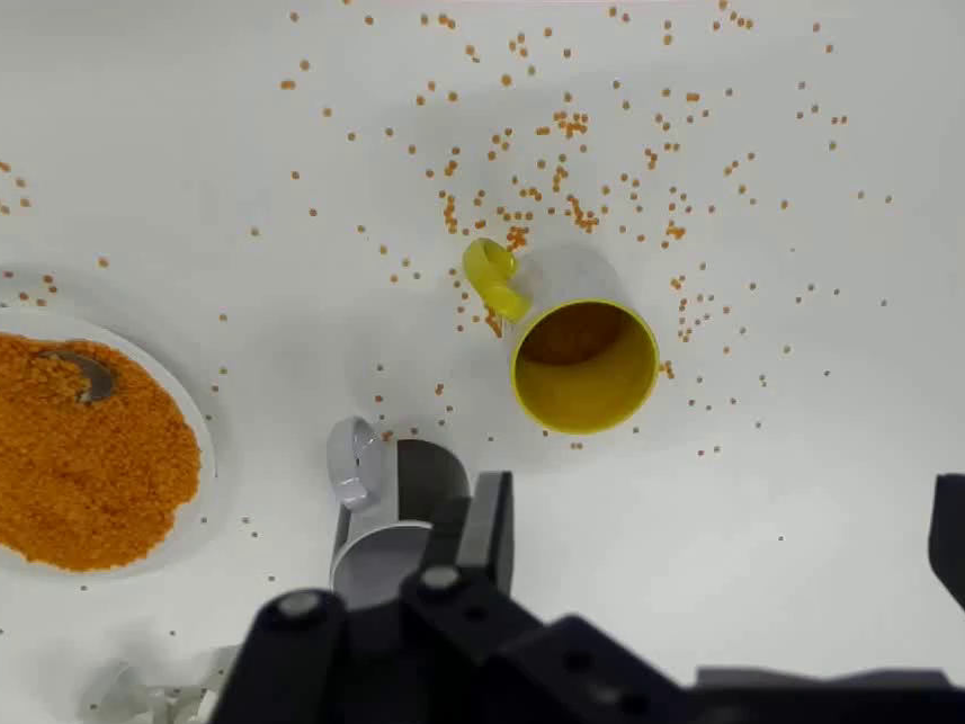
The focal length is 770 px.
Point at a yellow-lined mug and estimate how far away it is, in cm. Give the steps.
Location: (581, 347)
Edges: (538, 251), (609, 426)
Size in pixels = sqrt((609 - 538)**2 + (426 - 251)**2) = 189 px
Real size ~ 11.6 cm
Depth = focal length * real size / size in pixels = 770 * 11.6 / 189 = 47.3 cm
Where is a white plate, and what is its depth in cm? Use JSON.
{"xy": [20, 322], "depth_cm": 43.5}
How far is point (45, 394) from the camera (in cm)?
45.2
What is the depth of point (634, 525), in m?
0.591
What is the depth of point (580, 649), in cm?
9.3
